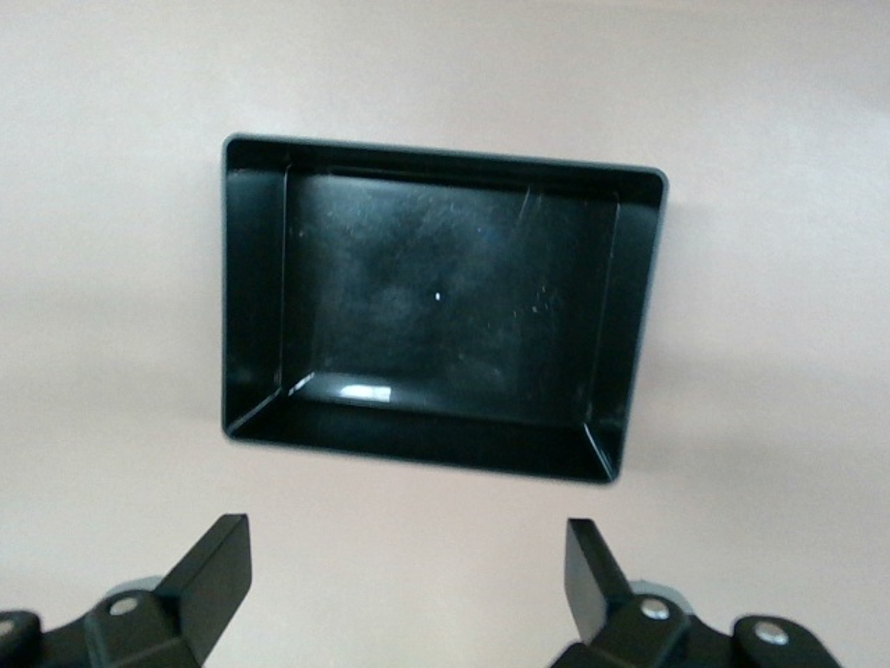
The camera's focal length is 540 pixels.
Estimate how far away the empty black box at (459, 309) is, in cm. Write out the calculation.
Real span: about 33.4 cm
Edges: (224, 286), (642, 327)
Apparent span = sqrt((642 - 224)^2 + (327 - 286)^2) = 420 px
Distance = focal length * real span / apparent span = 540 * 33.4 / 420 = 42.9 cm
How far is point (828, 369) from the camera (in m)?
0.487
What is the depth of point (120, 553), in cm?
58.7
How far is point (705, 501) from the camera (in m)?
0.521
